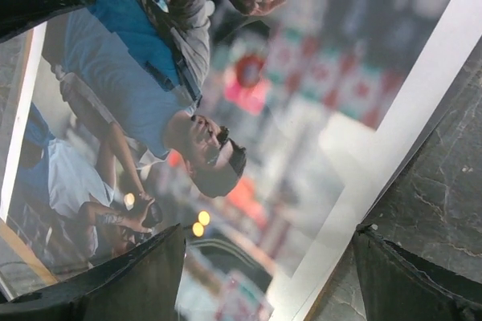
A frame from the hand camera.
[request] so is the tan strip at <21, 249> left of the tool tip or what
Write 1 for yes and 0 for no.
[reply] 1
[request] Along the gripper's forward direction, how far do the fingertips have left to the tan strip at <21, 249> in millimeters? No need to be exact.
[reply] 81 mm.
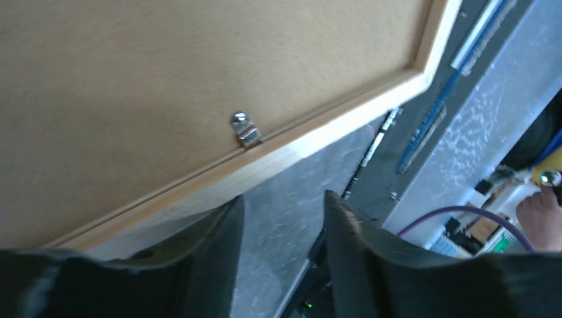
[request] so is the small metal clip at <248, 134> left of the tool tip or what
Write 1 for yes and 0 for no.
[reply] 1
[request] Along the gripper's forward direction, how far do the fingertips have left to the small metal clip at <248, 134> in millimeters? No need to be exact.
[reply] 6 mm.
